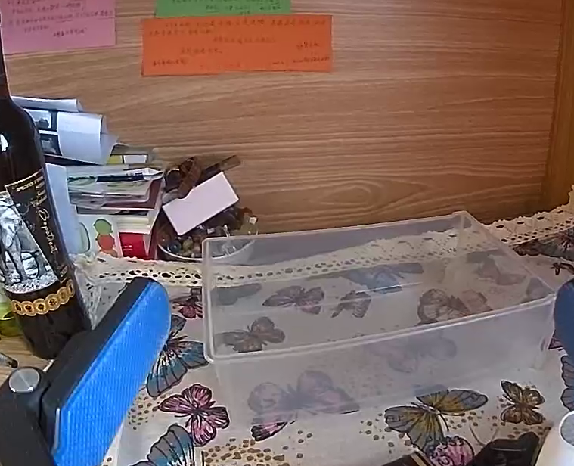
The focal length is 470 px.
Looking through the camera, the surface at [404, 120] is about 52.2cm away.
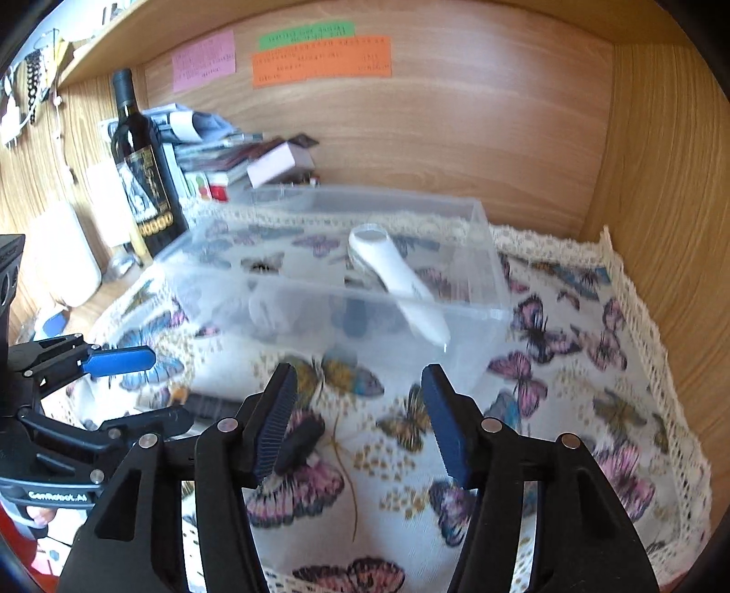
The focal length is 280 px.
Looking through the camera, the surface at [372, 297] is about 14.7cm away.
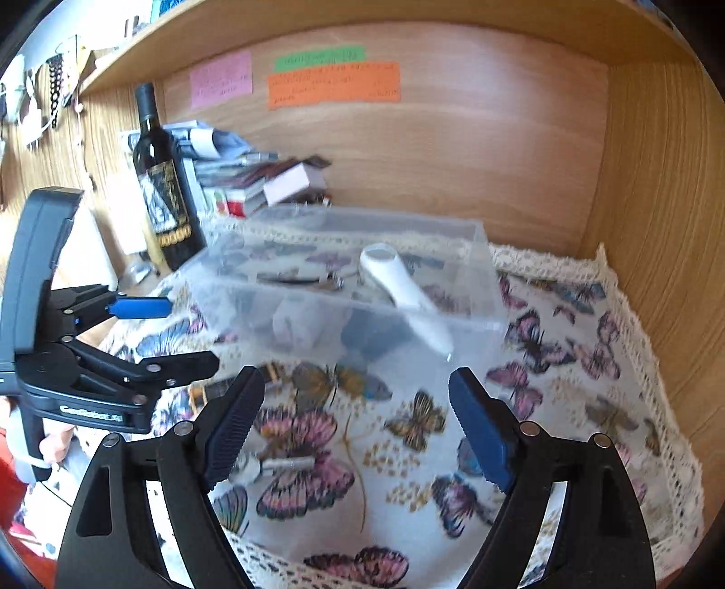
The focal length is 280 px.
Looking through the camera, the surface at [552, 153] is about 28.1cm away.
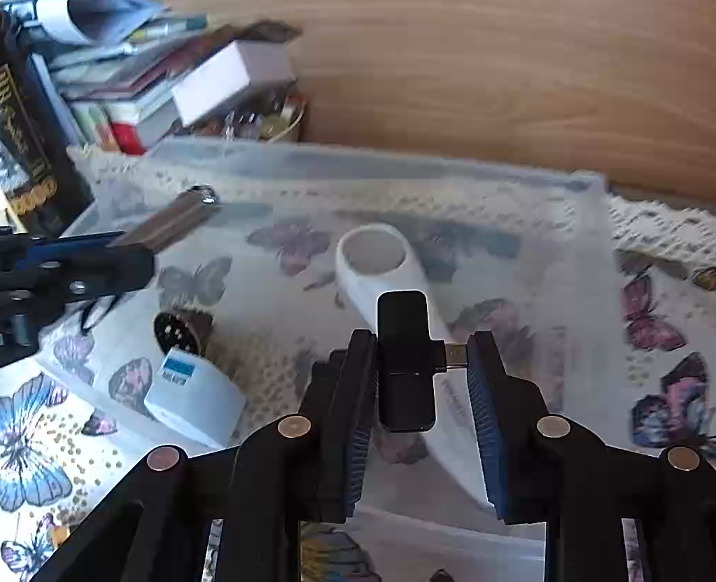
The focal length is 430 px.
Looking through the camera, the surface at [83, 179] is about 31.0cm away.
